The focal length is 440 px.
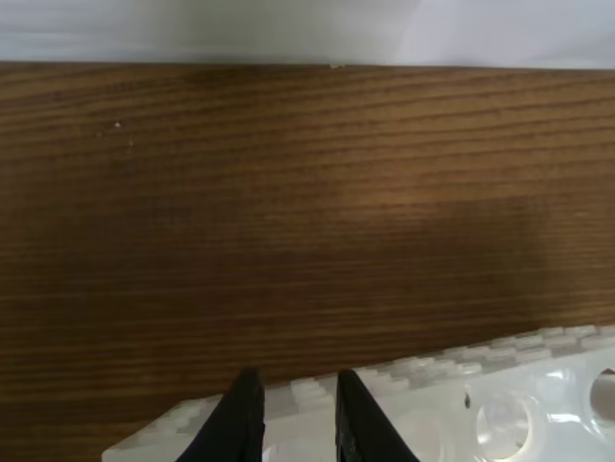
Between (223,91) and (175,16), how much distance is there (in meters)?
0.042

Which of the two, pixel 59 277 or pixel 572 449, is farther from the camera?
pixel 59 277

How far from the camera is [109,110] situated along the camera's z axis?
22.8 cm

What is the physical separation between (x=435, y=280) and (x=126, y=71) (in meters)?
0.194

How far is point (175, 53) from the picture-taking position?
234 mm

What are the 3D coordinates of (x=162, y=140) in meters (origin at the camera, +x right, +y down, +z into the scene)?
(-0.075, -0.047, 0.226)

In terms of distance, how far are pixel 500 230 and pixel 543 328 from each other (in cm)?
5.2

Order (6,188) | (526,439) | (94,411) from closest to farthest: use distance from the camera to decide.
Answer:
(526,439) < (94,411) < (6,188)

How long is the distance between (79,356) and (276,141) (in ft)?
0.454

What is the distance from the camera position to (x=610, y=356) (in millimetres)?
123

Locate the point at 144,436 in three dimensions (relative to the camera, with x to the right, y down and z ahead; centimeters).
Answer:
(-7.0, 8.8, 18.5)

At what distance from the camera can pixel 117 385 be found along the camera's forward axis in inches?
7.61

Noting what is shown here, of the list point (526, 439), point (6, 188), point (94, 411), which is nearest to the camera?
point (526, 439)

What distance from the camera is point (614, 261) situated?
22.9cm

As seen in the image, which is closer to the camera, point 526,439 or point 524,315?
point 526,439

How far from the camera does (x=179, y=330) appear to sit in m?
0.201

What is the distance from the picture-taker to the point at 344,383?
84 mm

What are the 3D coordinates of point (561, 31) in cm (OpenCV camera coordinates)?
(13.0, -10.2, 22.7)

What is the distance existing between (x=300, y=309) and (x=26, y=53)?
195 mm

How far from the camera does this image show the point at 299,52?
9.23 inches

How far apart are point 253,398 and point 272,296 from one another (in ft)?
0.420

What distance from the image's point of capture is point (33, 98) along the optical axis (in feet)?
0.741

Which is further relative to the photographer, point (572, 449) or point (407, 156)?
point (407, 156)
